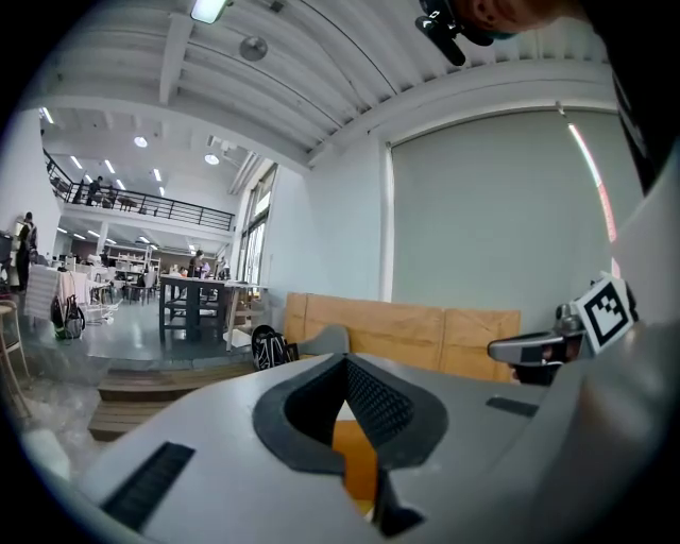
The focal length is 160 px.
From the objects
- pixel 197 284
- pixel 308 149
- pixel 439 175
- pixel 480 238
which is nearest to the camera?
pixel 480 238

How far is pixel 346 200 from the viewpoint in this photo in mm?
1448

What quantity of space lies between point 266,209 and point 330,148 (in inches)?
105.45

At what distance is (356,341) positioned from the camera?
1.147m

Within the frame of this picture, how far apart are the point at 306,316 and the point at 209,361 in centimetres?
111.5

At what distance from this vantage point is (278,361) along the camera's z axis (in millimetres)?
1331

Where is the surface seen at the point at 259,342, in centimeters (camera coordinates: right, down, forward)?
(-80.3, 68.7, 138.9)

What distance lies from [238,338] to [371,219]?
2219mm

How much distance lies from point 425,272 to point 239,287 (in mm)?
1791

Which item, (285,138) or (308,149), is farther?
(308,149)

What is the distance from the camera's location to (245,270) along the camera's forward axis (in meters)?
4.405

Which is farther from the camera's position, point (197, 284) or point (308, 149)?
point (308, 149)

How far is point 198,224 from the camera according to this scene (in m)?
4.450

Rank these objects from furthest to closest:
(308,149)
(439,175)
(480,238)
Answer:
(308,149)
(439,175)
(480,238)

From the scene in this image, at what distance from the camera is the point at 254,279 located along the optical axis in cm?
377.5

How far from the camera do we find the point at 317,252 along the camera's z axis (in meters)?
1.663

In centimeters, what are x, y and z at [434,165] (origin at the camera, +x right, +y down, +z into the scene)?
(75.0, -87.8, 105.9)

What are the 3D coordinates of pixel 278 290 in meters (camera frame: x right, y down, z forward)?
(-0.882, 0.255, 2.138)

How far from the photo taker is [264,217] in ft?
12.407

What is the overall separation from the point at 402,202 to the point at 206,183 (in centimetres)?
695.8

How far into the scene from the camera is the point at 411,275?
1.137m

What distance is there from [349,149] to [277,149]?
87.2 centimetres

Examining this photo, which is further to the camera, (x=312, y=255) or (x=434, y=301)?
(x=312, y=255)
